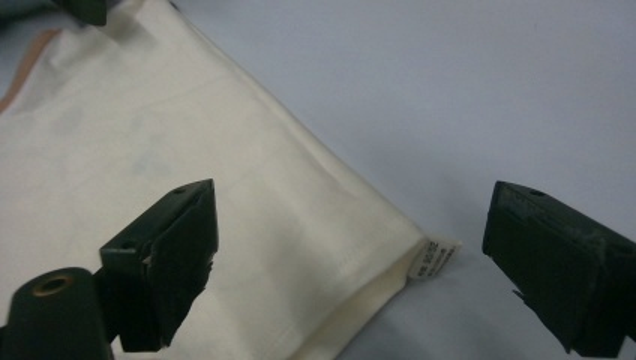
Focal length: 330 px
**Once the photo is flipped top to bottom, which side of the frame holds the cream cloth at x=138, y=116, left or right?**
Left.

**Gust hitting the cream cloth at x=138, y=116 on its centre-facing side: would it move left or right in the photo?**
Left.

